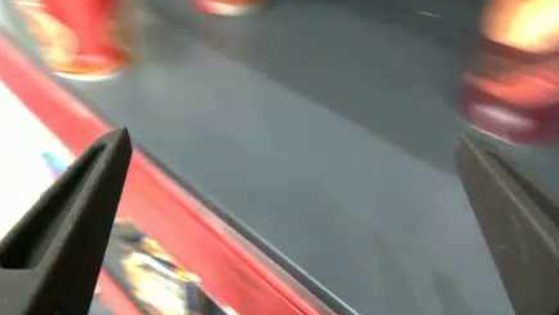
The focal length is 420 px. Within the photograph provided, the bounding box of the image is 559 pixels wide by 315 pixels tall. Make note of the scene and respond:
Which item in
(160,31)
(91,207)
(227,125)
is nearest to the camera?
(91,207)

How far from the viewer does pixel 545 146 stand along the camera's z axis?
0.323m

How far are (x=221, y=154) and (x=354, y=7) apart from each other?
10.61 inches

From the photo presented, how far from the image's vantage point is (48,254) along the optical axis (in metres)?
0.079

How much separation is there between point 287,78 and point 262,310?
209mm

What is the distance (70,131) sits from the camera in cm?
36.4

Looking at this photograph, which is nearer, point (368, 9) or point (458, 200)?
point (458, 200)

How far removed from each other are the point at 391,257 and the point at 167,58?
276 mm

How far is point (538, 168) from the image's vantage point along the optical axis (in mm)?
308

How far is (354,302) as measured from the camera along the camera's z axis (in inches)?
9.06

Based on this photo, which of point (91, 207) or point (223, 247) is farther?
point (223, 247)

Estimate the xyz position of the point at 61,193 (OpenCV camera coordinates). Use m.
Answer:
(-0.049, 0.008, 0.094)

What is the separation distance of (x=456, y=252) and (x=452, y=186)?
0.175 feet

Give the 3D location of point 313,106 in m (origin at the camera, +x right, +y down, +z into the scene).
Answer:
(0.027, -0.042, 0.351)

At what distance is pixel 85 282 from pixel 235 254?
0.169m

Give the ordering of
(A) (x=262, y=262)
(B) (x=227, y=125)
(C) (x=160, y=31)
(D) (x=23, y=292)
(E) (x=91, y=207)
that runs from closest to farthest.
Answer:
(D) (x=23, y=292)
(E) (x=91, y=207)
(A) (x=262, y=262)
(B) (x=227, y=125)
(C) (x=160, y=31)

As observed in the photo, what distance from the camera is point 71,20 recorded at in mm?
336

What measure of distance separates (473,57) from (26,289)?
421 mm

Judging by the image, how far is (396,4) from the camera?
0.468 metres

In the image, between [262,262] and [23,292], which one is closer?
[23,292]

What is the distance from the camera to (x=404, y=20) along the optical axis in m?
0.457

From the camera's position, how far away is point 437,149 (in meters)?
0.317

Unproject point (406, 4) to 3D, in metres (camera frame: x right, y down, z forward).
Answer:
(0.137, -0.166, 0.462)
